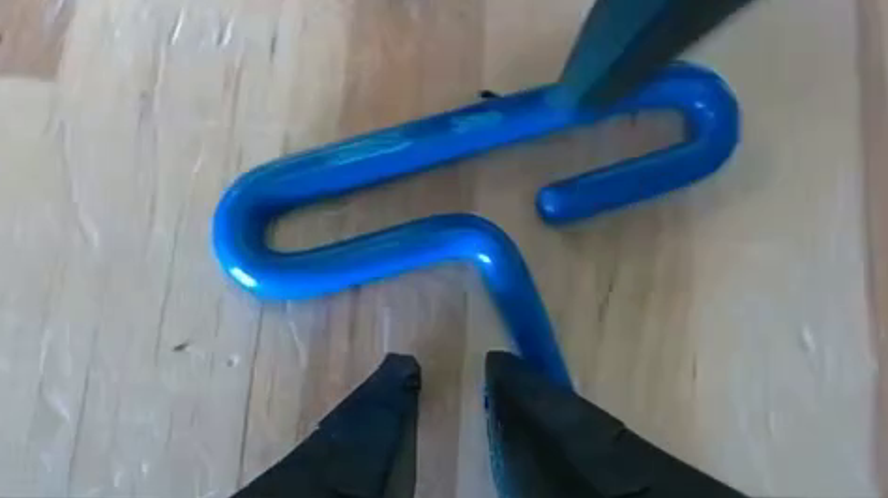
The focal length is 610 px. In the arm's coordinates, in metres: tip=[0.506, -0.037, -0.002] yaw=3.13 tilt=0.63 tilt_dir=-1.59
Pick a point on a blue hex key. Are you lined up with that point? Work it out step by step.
Blue hex key: at (452, 240)
Going straight down, the gripper lands at: (458, 381)
Error right in the picture ≈ -0.001 m
Error up in the picture ≈ 0.025 m
Picture right, in the arm's axes = (cos(yaw), sin(yaw)) = (cos(3.13), sin(3.13)) = (-1.000, 0.012)
Picture up, in the arm's axes = (-sin(yaw), cos(yaw)) = (-0.012, -1.000)
Move = error right * picture right + error up * picture up = -0.001 * (-1.000, 0.012) + 0.025 * (-0.012, -1.000) = (0.001, -0.025) m
Target = tip + move = (0.506, -0.037) + (0.001, -0.025) = (0.507, -0.062) m
Length of the move = sqrt(0.001^2 + (-0.025)^2) = 0.025 m
Lined up (within 0.02 m)? 0.025 >= 0.02, so no
